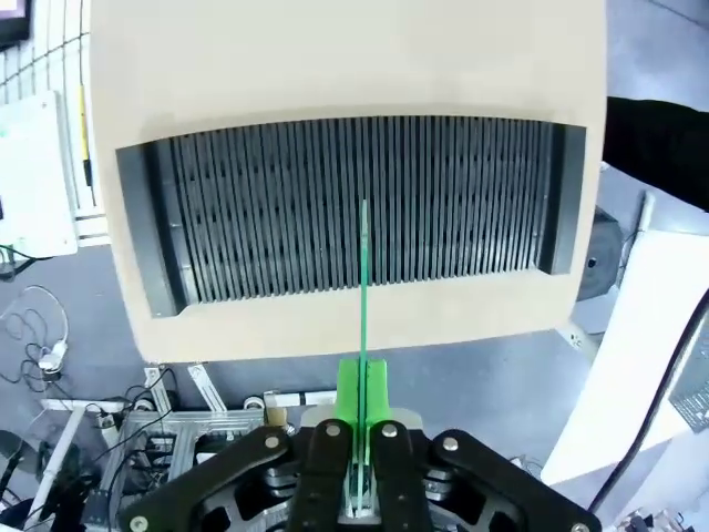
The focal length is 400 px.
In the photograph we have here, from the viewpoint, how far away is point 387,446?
0.325 ft

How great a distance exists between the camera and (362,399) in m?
0.12

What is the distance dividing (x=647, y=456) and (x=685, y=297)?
3.29 metres

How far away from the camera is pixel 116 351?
4.655 feet

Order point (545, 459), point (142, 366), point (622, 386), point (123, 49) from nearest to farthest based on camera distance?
point (123, 49), point (622, 386), point (142, 366), point (545, 459)

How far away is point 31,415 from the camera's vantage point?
1.49m

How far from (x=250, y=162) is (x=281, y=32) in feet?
0.44

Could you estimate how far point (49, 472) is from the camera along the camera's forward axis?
3.603 ft

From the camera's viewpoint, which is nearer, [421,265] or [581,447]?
[421,265]

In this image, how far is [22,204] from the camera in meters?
0.44

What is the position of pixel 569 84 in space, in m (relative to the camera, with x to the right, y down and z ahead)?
(0.258, -0.228, 0.384)

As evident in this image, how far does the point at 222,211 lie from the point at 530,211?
0.34 meters

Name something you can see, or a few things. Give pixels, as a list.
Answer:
- long black slotted rack [355, 211]
- BCB [363, 288]

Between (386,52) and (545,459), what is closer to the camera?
(386,52)

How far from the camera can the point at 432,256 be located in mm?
428

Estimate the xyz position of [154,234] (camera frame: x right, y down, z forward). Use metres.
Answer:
(-0.191, -0.041, 0.347)

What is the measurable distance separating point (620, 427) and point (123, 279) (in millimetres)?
993

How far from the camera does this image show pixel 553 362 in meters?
1.79
